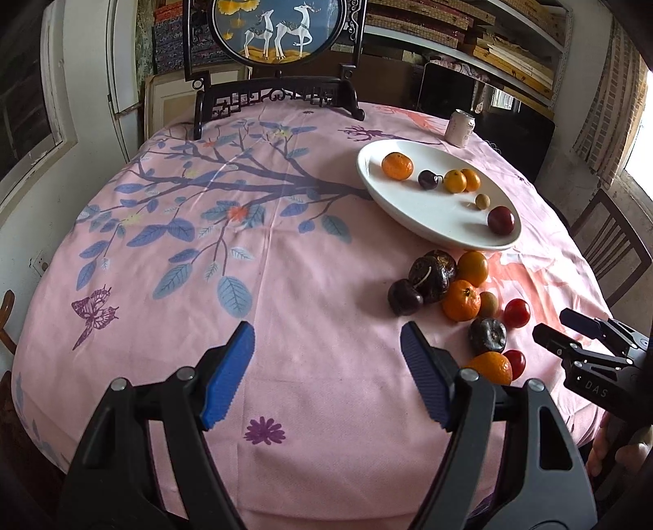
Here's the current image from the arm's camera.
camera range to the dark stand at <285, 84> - 18.2 inches.
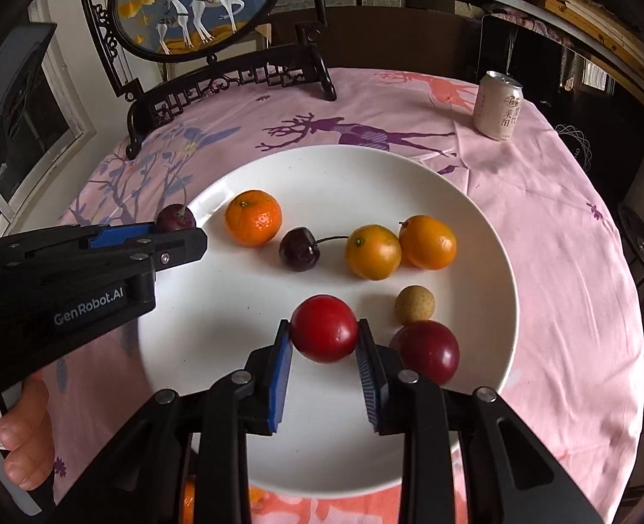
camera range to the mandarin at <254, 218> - 7.0 inches.
